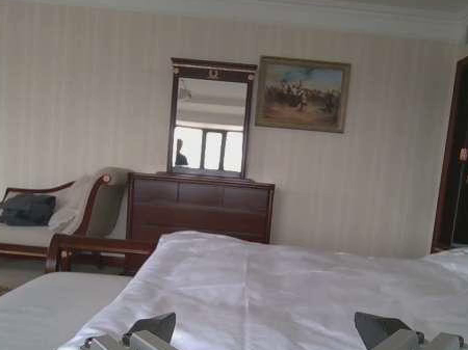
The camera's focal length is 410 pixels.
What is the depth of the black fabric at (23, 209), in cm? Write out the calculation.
Actual size ≈ 25.2 cm
Edge pixels: (23, 194), (23, 225)
Apparent size = 225 - 194 = 31 px
Depth = focal length * actual size / apparent size = 410 * 25.2 / 31 = 333.3 cm
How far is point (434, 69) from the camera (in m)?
3.654
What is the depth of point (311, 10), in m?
3.574
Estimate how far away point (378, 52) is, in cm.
362.9
